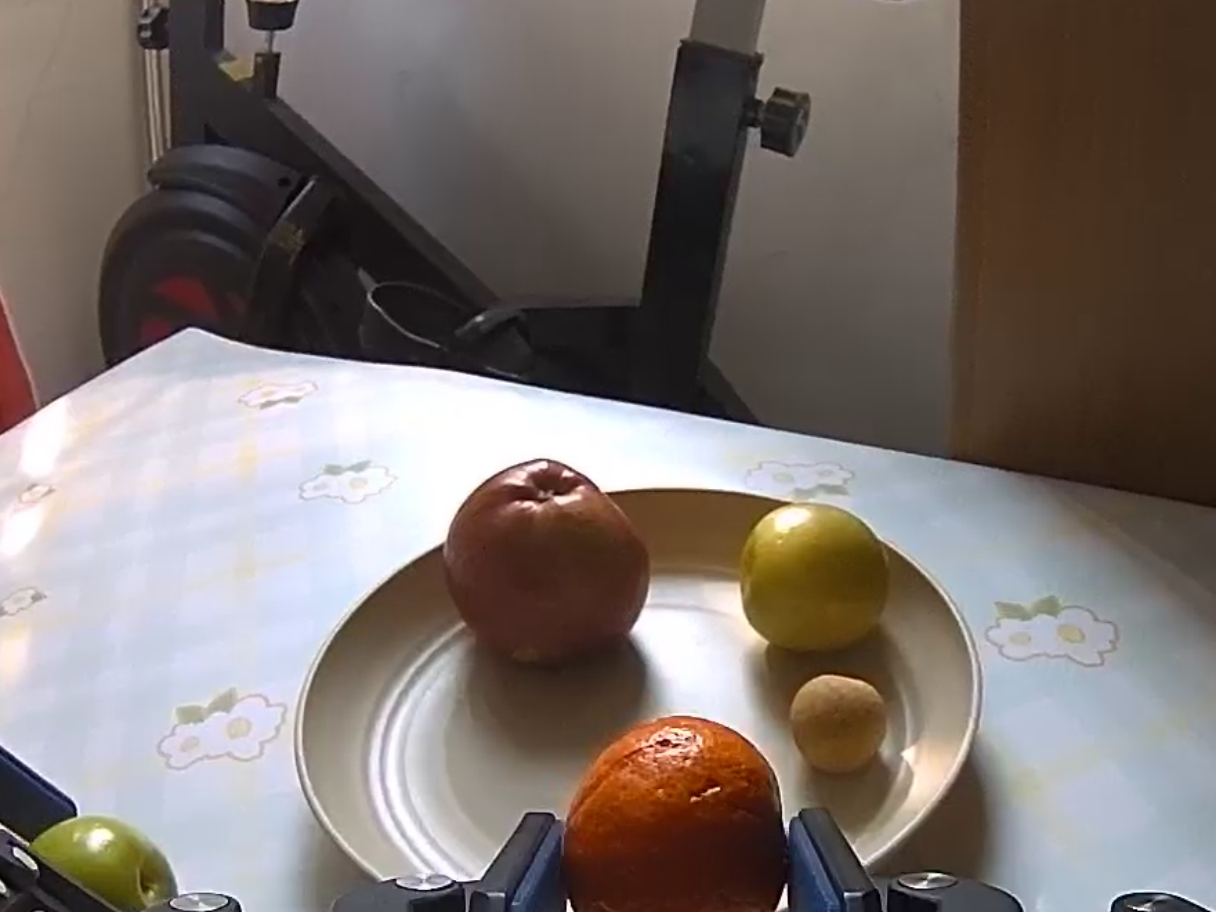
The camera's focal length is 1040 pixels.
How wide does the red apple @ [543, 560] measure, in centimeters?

About 5.8 cm

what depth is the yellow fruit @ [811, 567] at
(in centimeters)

About 30.5 cm

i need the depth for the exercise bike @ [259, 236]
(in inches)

About 37.4 in

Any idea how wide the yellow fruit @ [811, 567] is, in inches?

About 1.8 in

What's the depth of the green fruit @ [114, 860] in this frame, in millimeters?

About 223 mm

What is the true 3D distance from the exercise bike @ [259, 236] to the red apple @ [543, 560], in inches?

About 32.8 in

